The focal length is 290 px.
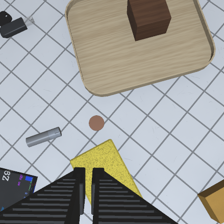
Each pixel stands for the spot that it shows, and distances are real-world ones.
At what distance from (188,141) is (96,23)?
22.7 cm

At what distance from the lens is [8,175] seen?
387mm

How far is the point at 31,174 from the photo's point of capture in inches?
16.10

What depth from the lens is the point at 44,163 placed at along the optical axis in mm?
411

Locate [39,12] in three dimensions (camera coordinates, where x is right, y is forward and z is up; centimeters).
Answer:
(-11.8, 45.4, 16.1)

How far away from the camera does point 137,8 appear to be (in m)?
0.394

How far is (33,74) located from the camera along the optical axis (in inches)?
17.15

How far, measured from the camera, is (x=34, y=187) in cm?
40.1

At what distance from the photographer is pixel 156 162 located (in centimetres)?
40.8

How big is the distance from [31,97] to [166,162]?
0.723 ft

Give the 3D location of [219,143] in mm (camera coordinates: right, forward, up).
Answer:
(152, 411, -45)

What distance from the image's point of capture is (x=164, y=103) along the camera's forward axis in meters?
0.423
